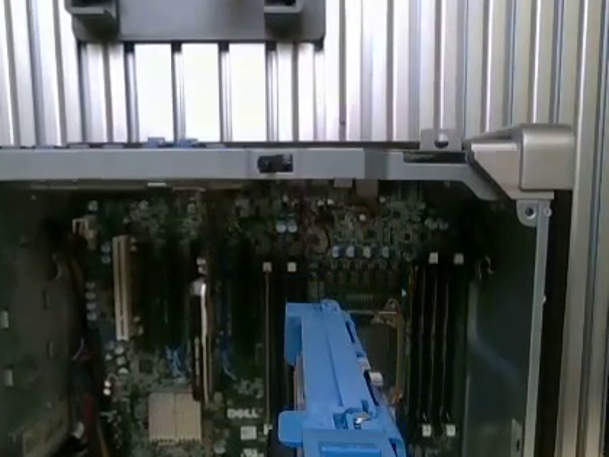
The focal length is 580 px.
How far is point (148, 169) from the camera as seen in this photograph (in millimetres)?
322

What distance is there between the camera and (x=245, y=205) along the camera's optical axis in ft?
1.579

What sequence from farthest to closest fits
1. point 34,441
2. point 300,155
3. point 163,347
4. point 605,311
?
point 605,311
point 163,347
point 34,441
point 300,155

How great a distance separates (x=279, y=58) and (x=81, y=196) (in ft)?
0.654

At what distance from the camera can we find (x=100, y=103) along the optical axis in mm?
484

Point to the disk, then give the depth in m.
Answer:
(348,456), 0.112 m

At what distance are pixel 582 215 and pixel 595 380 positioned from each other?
0.512 ft

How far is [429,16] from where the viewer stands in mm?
496

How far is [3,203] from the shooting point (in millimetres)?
356

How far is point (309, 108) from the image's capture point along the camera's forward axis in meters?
0.496

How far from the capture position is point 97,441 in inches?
17.60

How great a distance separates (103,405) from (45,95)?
269 millimetres

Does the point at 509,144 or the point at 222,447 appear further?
the point at 222,447

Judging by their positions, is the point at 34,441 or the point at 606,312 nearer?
the point at 34,441

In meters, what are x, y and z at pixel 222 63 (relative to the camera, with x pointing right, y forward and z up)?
(-0.069, 0.489, 0.137)

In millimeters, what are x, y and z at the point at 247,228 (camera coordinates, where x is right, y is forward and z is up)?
(-48, 482, -1)

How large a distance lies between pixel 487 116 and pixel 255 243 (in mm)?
225

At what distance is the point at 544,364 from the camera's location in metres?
0.351
